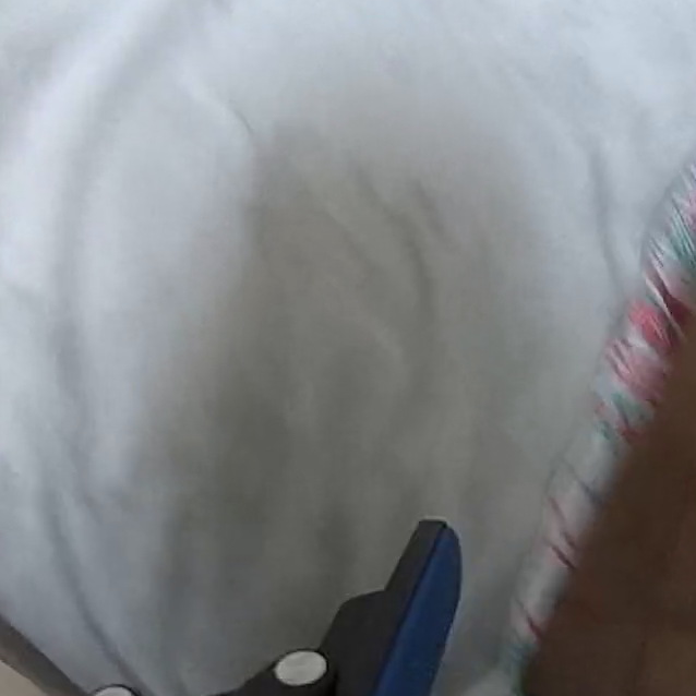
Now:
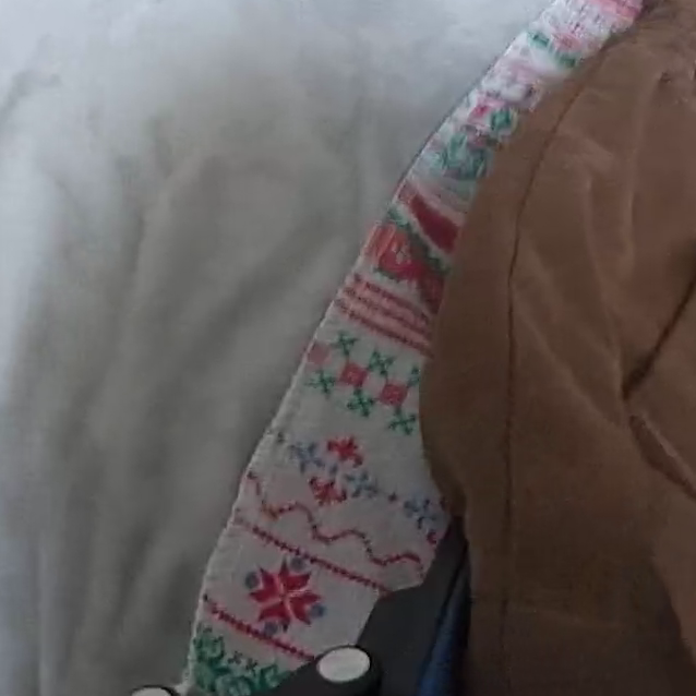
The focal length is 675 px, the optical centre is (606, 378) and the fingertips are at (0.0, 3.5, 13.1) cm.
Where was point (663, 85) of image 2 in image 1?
out of view
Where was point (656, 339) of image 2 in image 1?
out of view
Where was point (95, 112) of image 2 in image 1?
[358, 168]
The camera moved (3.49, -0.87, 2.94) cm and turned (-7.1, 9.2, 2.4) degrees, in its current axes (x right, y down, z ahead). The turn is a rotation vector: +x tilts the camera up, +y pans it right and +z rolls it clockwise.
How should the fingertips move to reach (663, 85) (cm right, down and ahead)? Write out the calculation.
Same point in image 1: out of view, so can't triangulate
Estimated depth ≈ 27.6 cm
Right of the camera ≈ 2.5 cm
Down from the camera ≈ -12.9 cm
Offset = (right, down, depth) - fingertips = (2.5, -12.9, 27.6) - (0.0, 3.5, 13.1) = (2.5, -16.4, 14.5) cm
If I closed now, would that point be between the fingertips? no
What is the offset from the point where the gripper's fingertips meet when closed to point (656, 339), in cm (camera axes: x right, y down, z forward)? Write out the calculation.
Same point in image 1: out of view, so can't triangulate
Estimated depth ≈ 20.2 cm
Right of the camera = (x - centre x) · depth / focal length = (656 - 606) · 20.2 / 675 = 1.5 cm
Down from the camera = (y - centre y) · depth / focal length = (339 - 378) · 20.2 / 675 = -1.2 cm
Offset = (right, down, depth) - fingertips = (1.5, -1.2, 20.2) - (0.0, 3.5, 13.1) = (1.5, -4.7, 7.1) cm
If I closed now, would that point be between the fingertips? no
